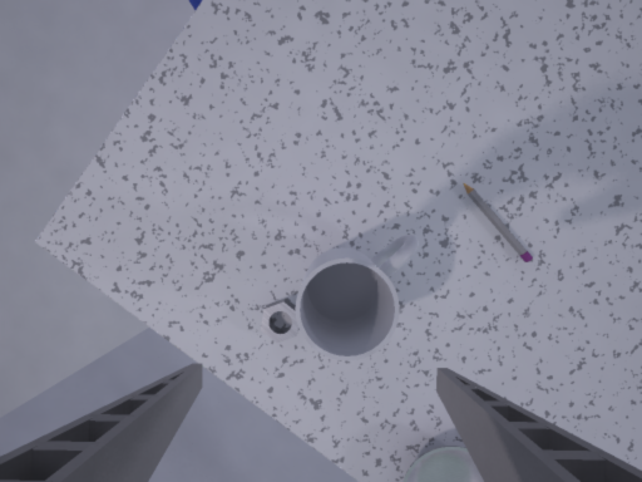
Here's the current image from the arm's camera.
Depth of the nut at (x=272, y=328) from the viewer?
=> 32.3 cm
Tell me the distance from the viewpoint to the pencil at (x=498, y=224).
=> 31.7 cm
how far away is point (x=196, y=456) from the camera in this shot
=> 72.3 cm
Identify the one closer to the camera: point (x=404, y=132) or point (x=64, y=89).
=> Point (x=404, y=132)
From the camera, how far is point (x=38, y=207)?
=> 128.3 cm
